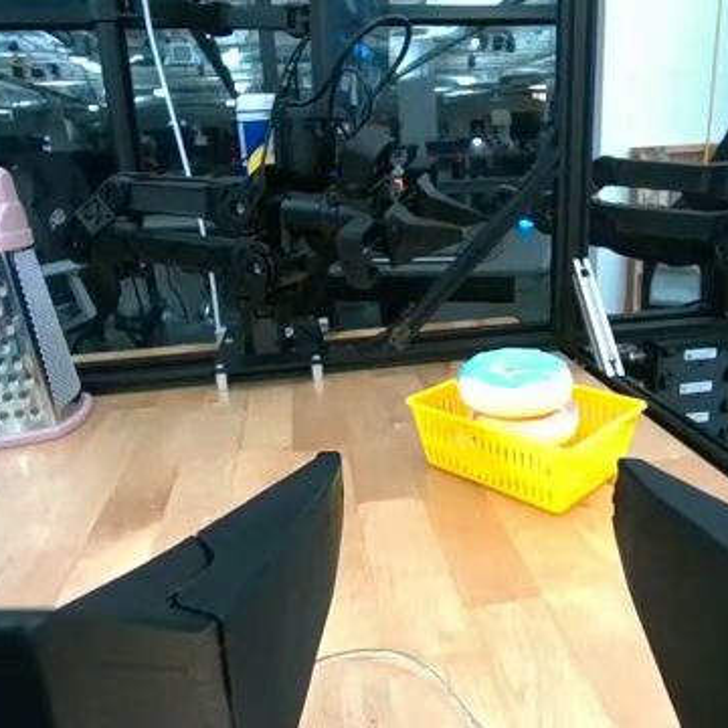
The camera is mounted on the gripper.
(1) To hide the donut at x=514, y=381, which half of the photo should you cover, the left or right?
1) left
2) right
Solution: 2)
(2) Splitting the photo down the middle, which half would be safe to throw away if the part of the basket at x=544, y=474 is needed, left or right?
1) left
2) right
Solution: 1)
(3) Which side of the donut do I nudge, right or left, so it ends up farther from the middle of the image?
1) right
2) left
Solution: 2)
(4) Compared with panning left, does panning the camera right carry less or more chance of the basket at x=544, y=474 blocking the middle of the view?
1) more
2) less
Solution: 1)
